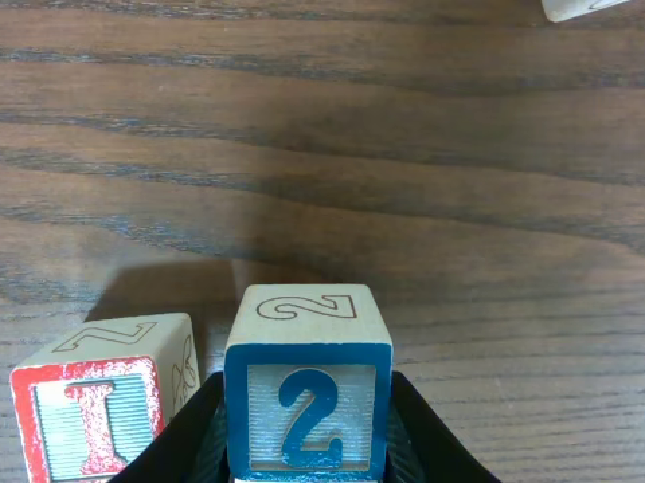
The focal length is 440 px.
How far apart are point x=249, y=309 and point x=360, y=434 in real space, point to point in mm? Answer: Approx. 33 millimeters.
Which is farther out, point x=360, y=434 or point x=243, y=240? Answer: Point x=243, y=240.
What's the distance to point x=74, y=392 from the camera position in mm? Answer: Approx. 85 millimeters.
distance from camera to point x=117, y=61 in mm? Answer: Approx. 107 millimeters.
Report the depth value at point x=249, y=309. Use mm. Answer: Approx. 91 millimeters.
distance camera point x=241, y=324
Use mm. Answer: Approx. 85 millimeters.
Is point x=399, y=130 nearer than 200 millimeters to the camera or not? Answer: Yep.
